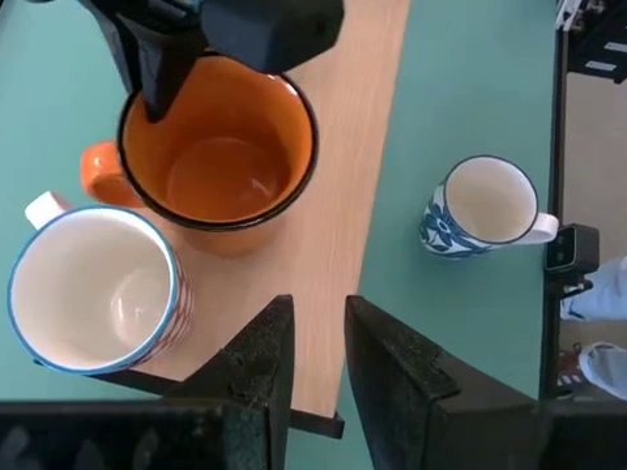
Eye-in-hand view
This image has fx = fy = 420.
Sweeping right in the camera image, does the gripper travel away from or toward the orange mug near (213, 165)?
away from
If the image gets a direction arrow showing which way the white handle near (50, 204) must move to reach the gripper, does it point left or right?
right
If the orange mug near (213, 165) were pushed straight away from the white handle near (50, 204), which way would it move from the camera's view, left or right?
right
